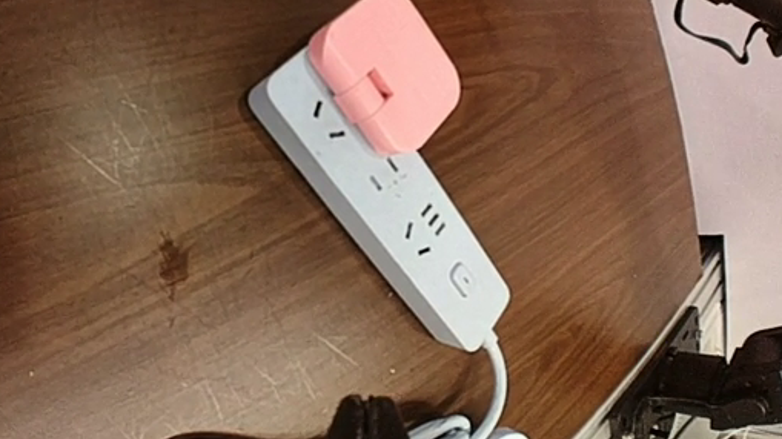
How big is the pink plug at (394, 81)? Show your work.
Real size ≈ 6.5 cm
Opposite edges: (345, 11), (431, 134)
Apparent size = √((431 − 345)² + (134 − 11)²) = 150 px
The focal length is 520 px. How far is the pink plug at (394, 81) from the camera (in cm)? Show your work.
Distance from the camera = focal length × real size ÷ apparent size = 520 × 6.5 ÷ 150 = 22.5 cm
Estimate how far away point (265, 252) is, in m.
0.223
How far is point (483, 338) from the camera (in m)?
0.254
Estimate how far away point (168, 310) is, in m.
0.196
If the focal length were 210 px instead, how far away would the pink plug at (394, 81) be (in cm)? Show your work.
Distance from the camera = focal length × real size ÷ apparent size = 210 × 6.5 ÷ 150 = 9.1 cm
